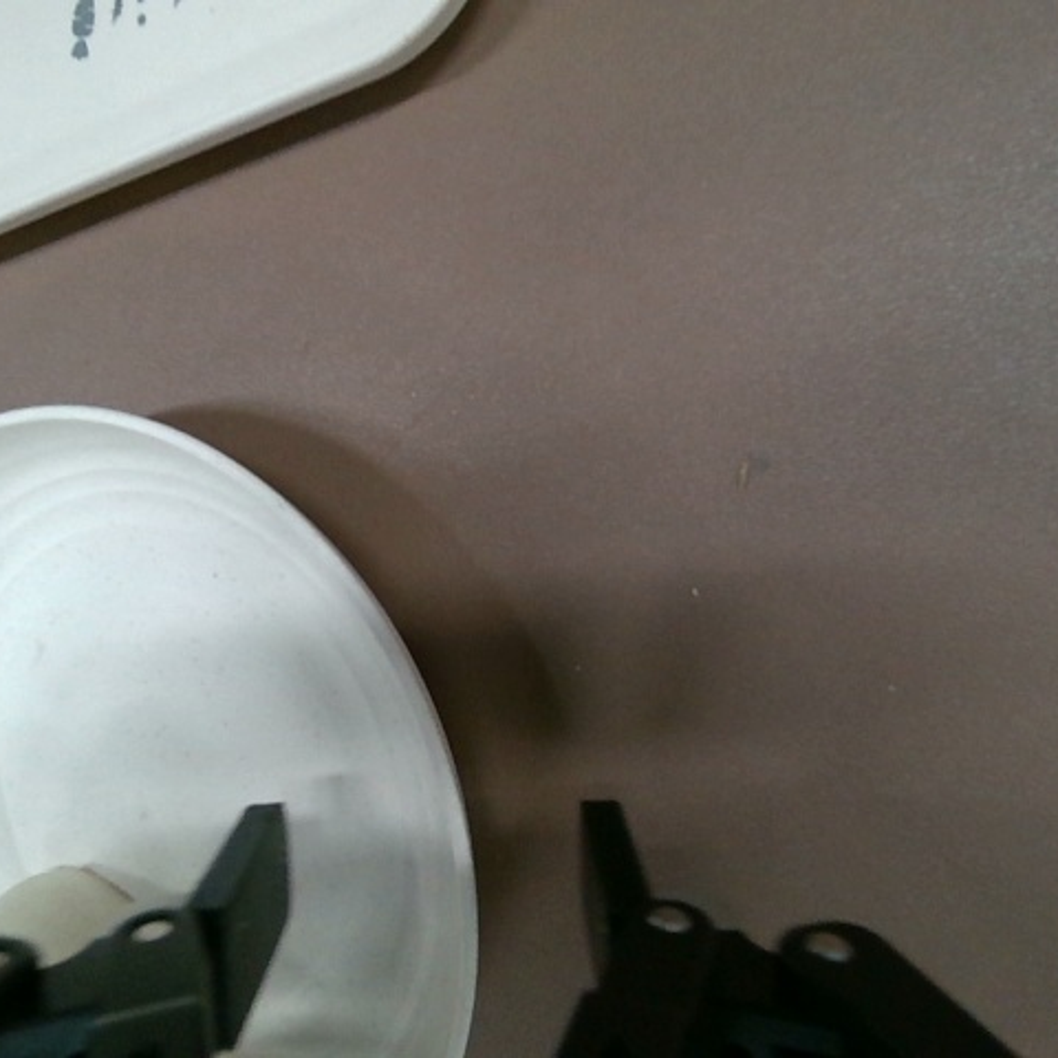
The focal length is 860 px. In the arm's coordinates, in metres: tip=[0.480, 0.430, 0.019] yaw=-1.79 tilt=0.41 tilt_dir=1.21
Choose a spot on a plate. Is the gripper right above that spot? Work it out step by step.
Plate: at (89, 644)
Spot straight below the gripper: (449, 827)
Offset right in the picture ≈ -0.102 m
Offset up in the picture ≈ 0.030 m
Picture right, in the arm's axes = (cos(yaw), sin(yaw)) = (cos(-1.79), sin(-1.79)) = (-0.217, -0.976)
Picture up, in the arm's axes = (-sin(yaw), cos(yaw)) = (0.976, -0.217)
Move = offset right · picture right + offset up · picture up = -0.102 · (-0.217, -0.976) + 0.030 · (0.976, -0.217) = (0.051, 0.093) m
Target = tip + move = (0.480, 0.430) + (0.051, 0.093) = (0.531, 0.523) m
Distance to move = √(0.051² + 0.093²) = 0.106 m
Lined up (within 0.02 m)? 0.106 ≥ 0.02, so no
